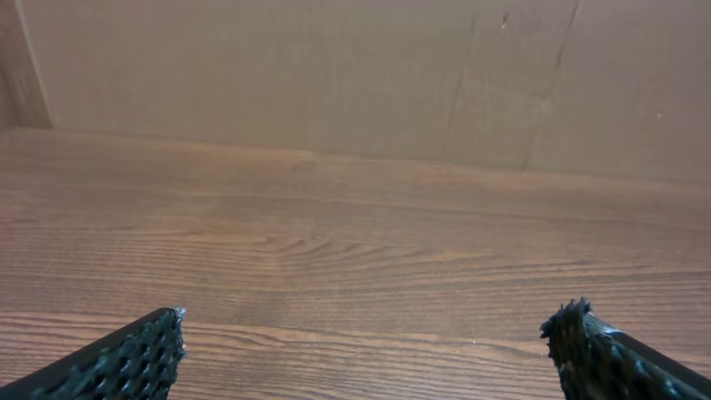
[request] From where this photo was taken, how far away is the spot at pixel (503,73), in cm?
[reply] 55.9 cm
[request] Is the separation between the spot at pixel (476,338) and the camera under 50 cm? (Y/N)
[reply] Y
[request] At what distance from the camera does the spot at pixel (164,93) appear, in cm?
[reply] 56.6 cm
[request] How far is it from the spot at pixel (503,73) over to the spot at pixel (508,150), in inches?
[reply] 5.2 in
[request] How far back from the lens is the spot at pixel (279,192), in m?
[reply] 0.480 m
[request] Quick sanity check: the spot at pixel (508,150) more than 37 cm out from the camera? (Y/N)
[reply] Y
